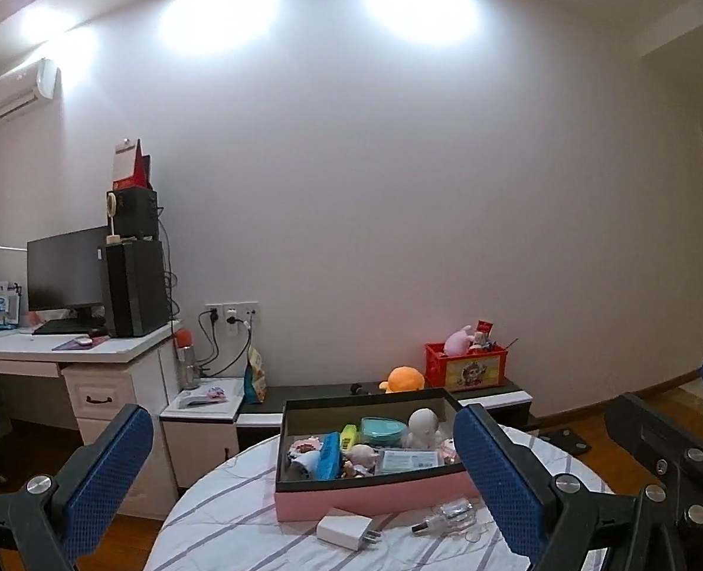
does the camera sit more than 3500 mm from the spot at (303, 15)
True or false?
false

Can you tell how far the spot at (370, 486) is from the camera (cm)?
35.7

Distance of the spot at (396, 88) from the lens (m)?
1.517

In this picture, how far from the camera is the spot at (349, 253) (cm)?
155.3

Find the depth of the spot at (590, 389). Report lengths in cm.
176.6

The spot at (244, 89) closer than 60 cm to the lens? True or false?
false

